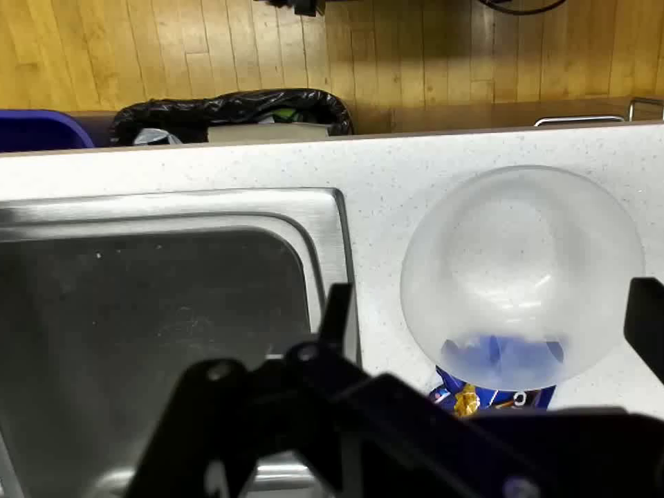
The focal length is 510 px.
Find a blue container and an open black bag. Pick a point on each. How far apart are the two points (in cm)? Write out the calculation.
Blue container: pixel (12, 131), depth ≈ 77.9 cm
Open black bag: pixel (183, 108), depth ≈ 79.5 cm
Offset across the image ≈ 25.9 cm
Depth offset = 79.5 − 77.9 = 1.6 cm
Total distance = √(offset across the image² + depth offset²) = √(25.9² + 1.6²) = 25.9 cm
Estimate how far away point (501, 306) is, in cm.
51.0
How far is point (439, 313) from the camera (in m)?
0.468
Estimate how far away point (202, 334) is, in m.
0.565
